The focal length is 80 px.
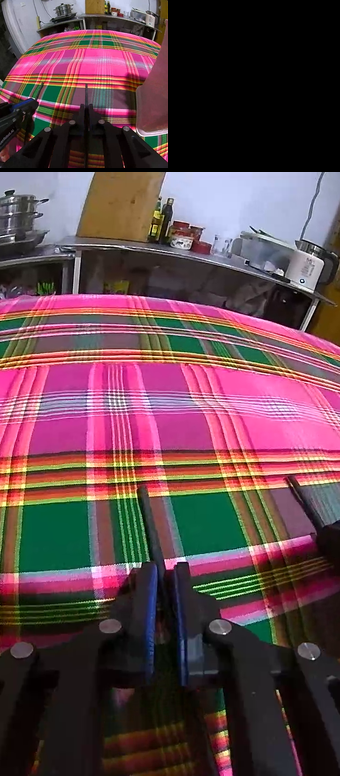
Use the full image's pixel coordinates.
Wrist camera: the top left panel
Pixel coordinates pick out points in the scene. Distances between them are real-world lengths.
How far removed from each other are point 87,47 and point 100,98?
6.71 inches

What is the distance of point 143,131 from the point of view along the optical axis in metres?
0.080

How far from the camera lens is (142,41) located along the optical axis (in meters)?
0.265

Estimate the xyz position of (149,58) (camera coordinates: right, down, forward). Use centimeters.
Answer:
(21.1, -8.4, 18.0)

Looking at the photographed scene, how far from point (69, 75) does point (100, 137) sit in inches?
5.43

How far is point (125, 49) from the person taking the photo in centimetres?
21.1

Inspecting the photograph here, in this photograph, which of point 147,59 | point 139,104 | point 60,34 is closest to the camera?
point 139,104

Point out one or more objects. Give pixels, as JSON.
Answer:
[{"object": "pink utensil holder", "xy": [163, 84]}]

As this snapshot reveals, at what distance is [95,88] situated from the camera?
14.4 centimetres

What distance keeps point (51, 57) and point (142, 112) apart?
274mm

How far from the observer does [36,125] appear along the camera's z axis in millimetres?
115

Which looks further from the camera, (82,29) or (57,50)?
(82,29)

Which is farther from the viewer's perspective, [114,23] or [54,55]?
[114,23]

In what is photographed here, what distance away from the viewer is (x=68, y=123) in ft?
0.246

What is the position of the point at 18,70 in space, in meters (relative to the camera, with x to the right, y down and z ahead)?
(-0.260, -0.058, 0.233)

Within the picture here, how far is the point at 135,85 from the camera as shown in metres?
0.137

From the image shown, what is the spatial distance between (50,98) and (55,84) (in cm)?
3.4

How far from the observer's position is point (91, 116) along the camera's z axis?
89mm
